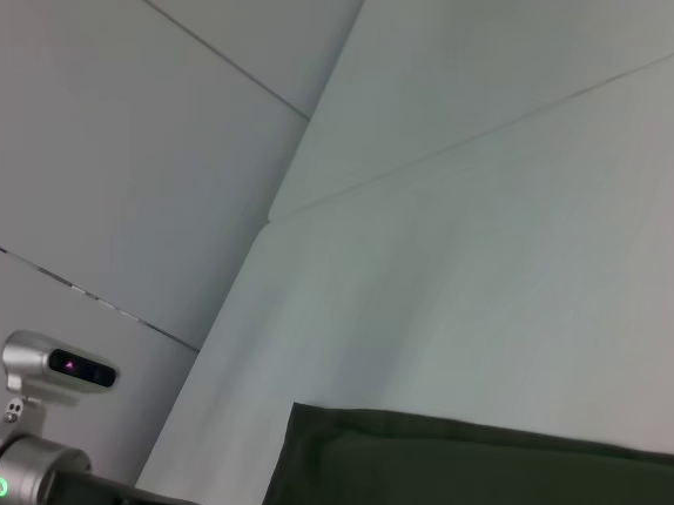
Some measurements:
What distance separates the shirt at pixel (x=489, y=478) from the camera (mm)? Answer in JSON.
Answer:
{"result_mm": 406}
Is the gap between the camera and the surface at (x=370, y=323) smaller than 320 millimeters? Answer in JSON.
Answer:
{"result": false}
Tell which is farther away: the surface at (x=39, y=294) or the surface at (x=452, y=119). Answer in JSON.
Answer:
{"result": "surface at (x=39, y=294)"}
